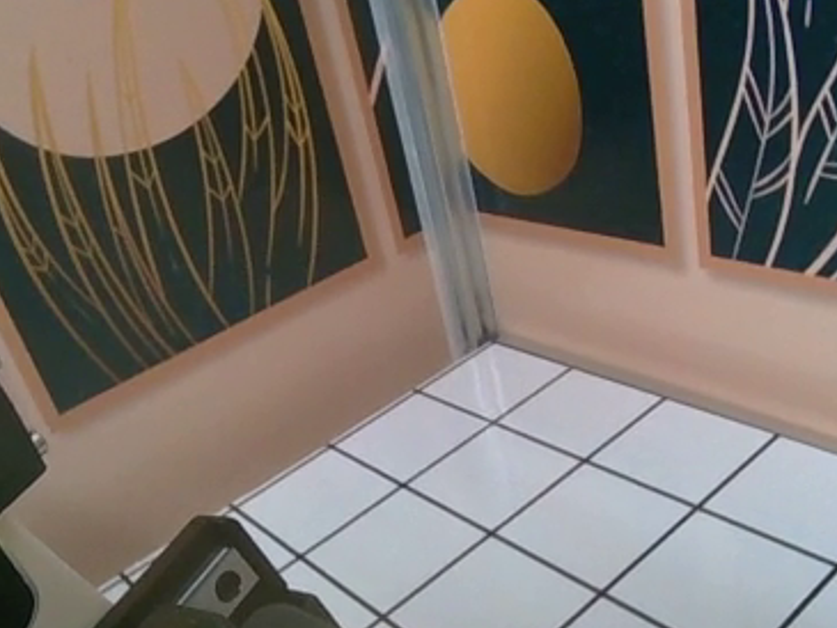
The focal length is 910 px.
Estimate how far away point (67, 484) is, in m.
0.714
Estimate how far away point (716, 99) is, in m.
0.608
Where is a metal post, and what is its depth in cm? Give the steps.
Location: (418, 79)
Edges: (393, 103), (449, 90)
Size in pixels = sqrt((449 - 393)**2 + (103 - 90)**2) = 57 px
Real size ~ 5.1 cm
Depth = focal length * real size / size in pixels = 910 * 5.1 / 57 = 81.4 cm
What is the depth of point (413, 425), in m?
0.782
